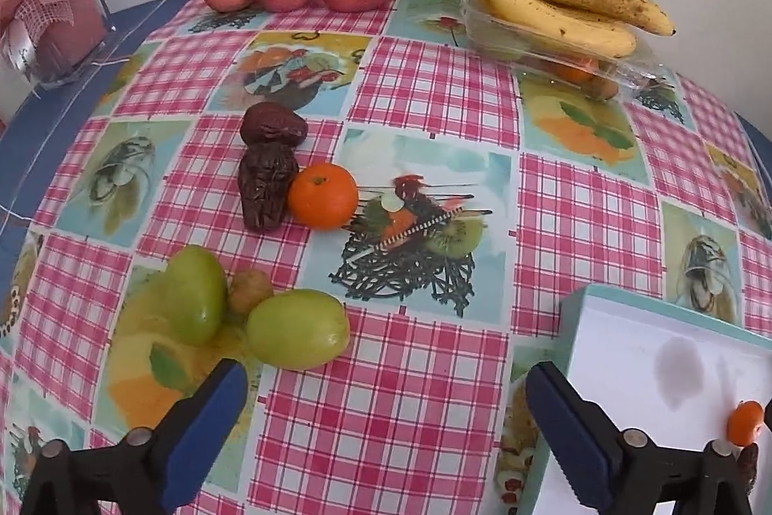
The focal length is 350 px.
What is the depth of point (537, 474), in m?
0.137
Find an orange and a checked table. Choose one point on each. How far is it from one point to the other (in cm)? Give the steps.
Orange: pixel (323, 195), depth ≈ 18.3 cm
Checked table: pixel (378, 408), depth ≈ 17.1 cm
Offset across the image ≈ 11.5 cm
Depth offset = 18.3 - 17.1 = 1.2 cm
Straight-line distance = sqrt(offset across the image^2 + depth offset^2) = sqrt(11.5^2 + 1.2^2) = 11.6 cm
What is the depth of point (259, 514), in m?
0.146
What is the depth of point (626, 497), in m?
0.046
